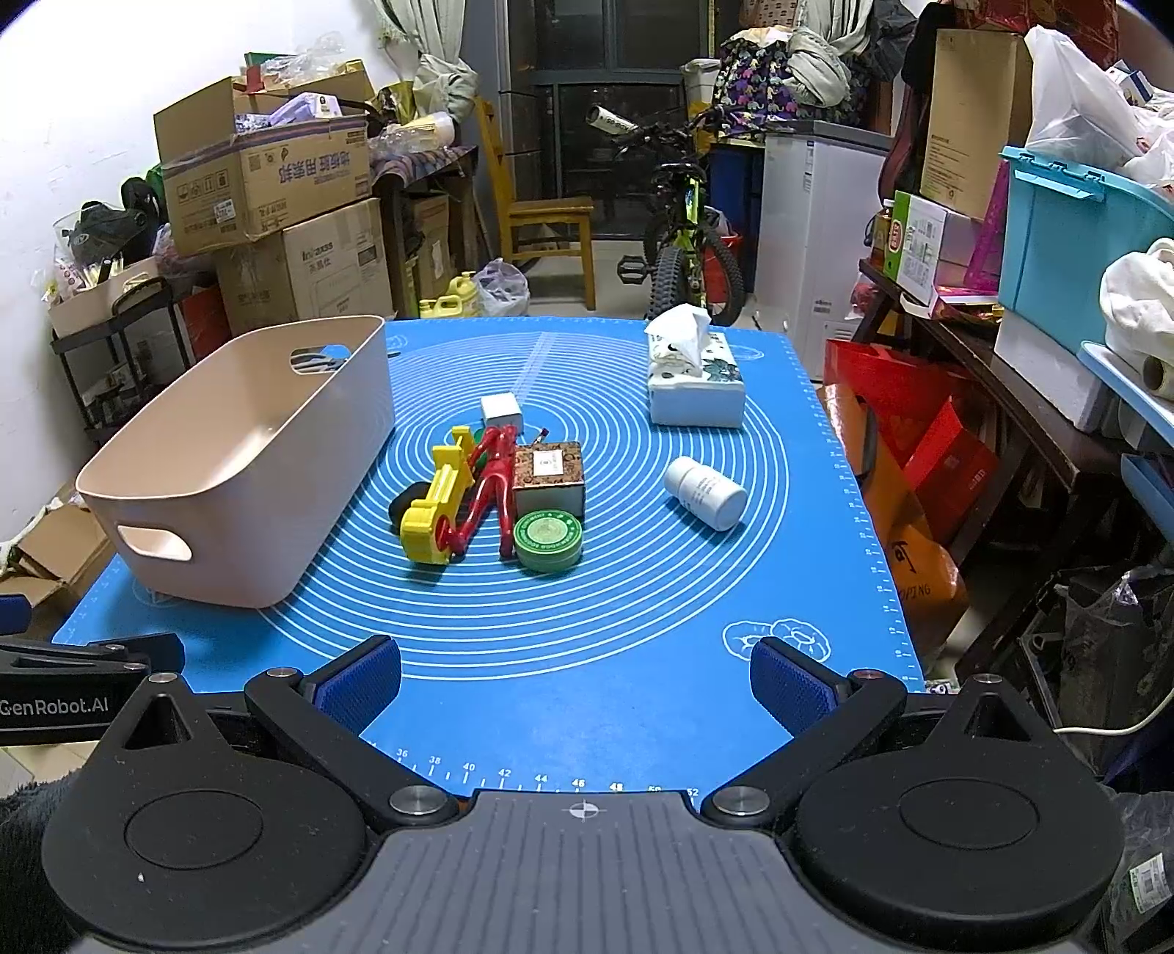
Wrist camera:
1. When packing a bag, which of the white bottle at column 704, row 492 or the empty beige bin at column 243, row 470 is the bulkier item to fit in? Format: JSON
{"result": "the empty beige bin"}
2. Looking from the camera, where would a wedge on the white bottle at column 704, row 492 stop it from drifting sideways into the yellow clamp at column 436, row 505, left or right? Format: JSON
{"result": "left"}
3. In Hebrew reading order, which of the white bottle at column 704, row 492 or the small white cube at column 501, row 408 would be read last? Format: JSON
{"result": "the small white cube"}
